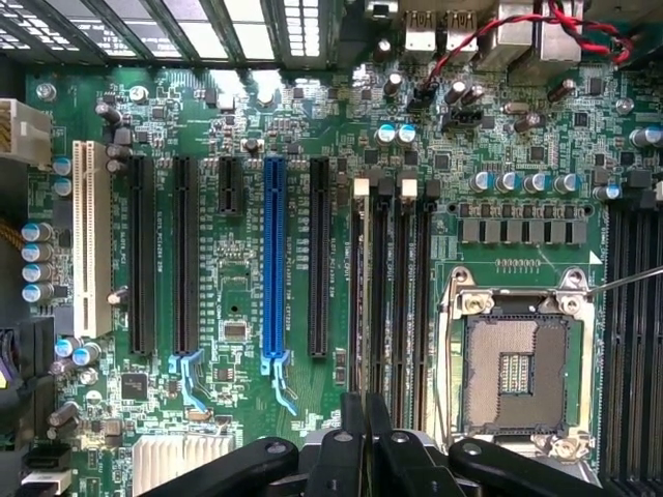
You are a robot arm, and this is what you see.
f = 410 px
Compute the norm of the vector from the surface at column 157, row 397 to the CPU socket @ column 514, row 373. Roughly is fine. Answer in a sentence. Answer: I'd say 17 centimetres.
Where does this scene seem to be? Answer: Inside an open computer case
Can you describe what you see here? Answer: A green circuit board full of slots, chips and capacitors fills the view, with a square metal-framed socket at the lower right. A black gripper reaches in from the bottom, next to a pale finned heatsink. Twisted red and black wires run along the top right.
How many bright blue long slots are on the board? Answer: There is one bright blue long slot.
